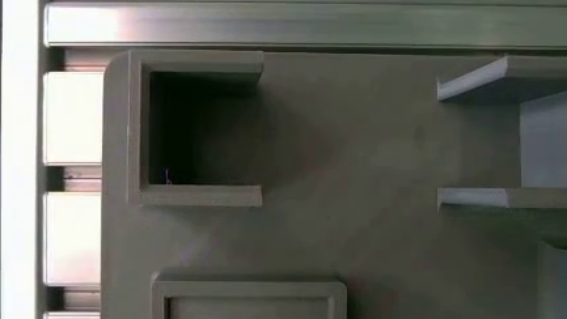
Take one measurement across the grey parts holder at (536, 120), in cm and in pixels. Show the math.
Actual size ≈ 3.8 cm
Endpoints: (536, 56), (536, 207)
Apparent size = 207 − 56 = 151 px
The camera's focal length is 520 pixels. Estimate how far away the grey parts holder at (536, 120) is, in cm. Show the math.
Distance from the camera = focal length × actual size / apparent size = 520 × 3.8 / 151 = 13.1 cm
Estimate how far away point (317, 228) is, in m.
0.17
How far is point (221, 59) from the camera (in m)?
0.13
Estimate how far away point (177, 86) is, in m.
0.15
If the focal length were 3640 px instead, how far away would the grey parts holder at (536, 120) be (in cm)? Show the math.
Distance from the camera = focal length × actual size / apparent size = 3640 × 3.8 / 151 = 91.6 cm
